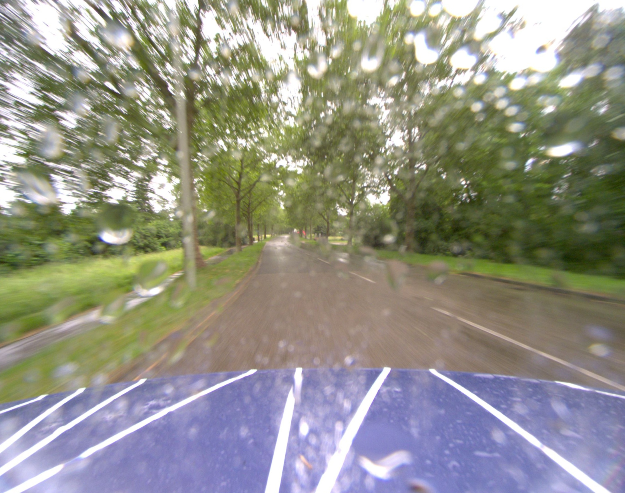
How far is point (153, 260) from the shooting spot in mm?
26863

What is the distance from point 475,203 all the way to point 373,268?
22.7 meters

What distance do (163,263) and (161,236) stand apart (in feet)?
70.4

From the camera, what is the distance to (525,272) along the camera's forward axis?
8648 mm

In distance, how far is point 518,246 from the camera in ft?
54.5

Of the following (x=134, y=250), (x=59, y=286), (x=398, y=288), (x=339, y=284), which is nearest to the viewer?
(x=398, y=288)

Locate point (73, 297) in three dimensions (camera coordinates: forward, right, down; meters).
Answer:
(12.15, -11.62, 2.46)

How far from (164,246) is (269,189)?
1978 cm

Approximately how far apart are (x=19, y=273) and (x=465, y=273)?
27522 millimetres

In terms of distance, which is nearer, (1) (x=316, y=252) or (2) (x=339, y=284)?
(2) (x=339, y=284)

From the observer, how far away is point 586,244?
43.6 ft

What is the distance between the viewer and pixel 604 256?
13710 millimetres

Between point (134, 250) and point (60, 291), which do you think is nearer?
point (60, 291)

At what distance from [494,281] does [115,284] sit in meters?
18.5

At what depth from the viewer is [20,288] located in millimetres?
12401

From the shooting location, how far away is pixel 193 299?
5926mm

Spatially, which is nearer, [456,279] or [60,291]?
[456,279]

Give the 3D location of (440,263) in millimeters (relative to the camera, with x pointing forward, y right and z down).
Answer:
(11639, 5539, 711)

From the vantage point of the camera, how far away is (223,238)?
65.8m

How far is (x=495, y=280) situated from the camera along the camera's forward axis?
27.8 feet

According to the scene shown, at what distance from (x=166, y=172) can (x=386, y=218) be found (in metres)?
31.8

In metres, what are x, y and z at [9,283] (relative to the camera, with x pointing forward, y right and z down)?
(14.20, -17.48, 2.15)

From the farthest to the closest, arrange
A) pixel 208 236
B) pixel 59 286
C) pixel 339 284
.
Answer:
pixel 208 236 → pixel 59 286 → pixel 339 284
